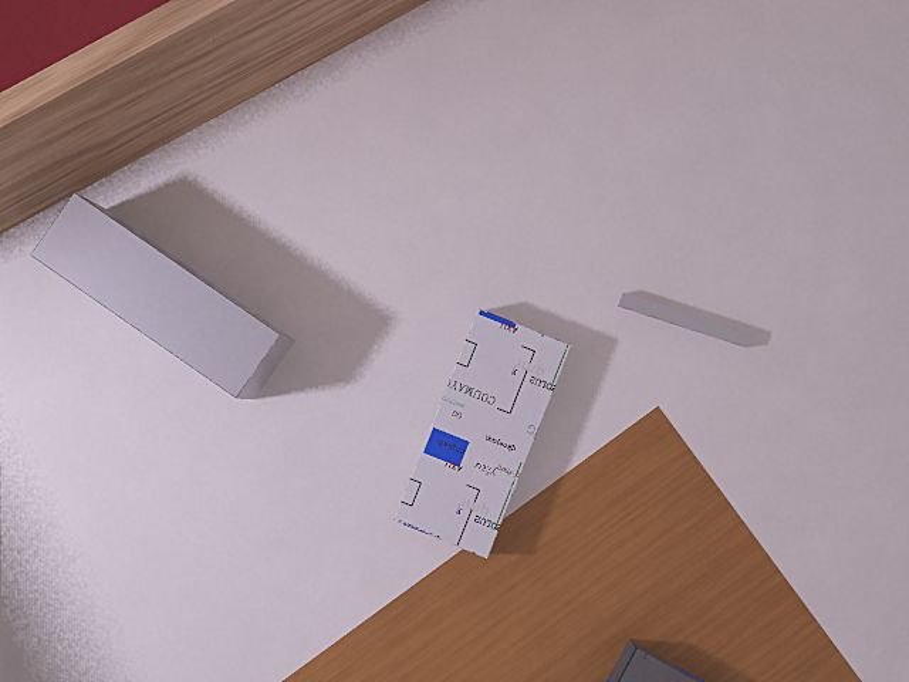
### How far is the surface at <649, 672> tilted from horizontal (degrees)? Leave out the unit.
0

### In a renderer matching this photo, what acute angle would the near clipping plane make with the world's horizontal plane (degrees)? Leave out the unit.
4

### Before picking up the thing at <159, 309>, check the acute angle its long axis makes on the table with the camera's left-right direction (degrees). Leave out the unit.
35

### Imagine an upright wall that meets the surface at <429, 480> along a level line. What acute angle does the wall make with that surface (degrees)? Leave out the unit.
90

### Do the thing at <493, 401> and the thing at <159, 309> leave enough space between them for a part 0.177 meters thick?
No.

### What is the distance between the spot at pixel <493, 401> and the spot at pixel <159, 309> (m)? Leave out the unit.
0.258

